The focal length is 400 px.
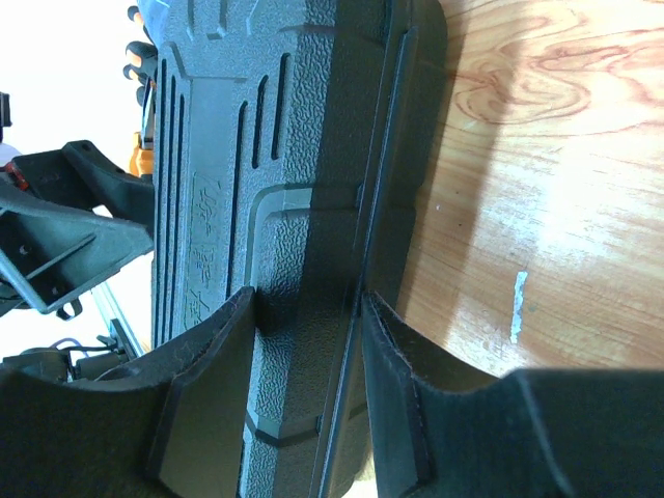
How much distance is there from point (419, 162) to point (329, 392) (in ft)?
0.299

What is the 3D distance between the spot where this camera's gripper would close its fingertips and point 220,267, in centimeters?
4.1

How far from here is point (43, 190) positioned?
10.72 inches

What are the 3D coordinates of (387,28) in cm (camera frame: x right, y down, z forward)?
(1.7, -6.2, 11.5)

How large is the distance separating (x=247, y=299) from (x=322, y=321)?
2.5cm

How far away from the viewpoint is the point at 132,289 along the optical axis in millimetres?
551

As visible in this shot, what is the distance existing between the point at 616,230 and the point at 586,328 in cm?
3.1

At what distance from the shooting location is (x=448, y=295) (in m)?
0.159

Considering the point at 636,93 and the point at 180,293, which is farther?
the point at 180,293

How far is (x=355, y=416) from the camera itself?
16.4 cm

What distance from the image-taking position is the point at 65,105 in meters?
0.666

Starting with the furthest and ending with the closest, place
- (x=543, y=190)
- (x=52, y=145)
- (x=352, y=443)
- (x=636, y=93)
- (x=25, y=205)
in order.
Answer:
1. (x=52, y=145)
2. (x=25, y=205)
3. (x=352, y=443)
4. (x=543, y=190)
5. (x=636, y=93)

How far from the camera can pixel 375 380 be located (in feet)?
0.224

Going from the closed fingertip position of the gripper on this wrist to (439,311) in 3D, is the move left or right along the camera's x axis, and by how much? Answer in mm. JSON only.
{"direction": "right", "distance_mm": 51}

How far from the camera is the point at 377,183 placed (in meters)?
0.129

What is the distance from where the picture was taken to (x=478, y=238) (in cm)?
14.7

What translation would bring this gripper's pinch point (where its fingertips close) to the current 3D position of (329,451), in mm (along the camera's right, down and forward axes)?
(7, 61, 9)

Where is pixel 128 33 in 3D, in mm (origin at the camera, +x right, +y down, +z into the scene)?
(-235, -248, 466)

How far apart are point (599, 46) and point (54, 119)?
0.785 meters

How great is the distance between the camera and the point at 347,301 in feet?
0.444

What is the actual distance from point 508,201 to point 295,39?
0.283 ft

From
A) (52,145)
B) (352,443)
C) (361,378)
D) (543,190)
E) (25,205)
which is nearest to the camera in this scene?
(361,378)

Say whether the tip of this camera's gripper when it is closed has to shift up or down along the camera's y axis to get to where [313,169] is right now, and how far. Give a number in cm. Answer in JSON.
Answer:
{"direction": "up", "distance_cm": 4.1}

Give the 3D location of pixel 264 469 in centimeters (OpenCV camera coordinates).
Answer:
(-2.4, 8.3, 14.8)

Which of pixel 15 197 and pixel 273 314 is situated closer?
pixel 273 314

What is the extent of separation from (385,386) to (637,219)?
93mm

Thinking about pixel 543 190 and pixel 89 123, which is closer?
pixel 543 190
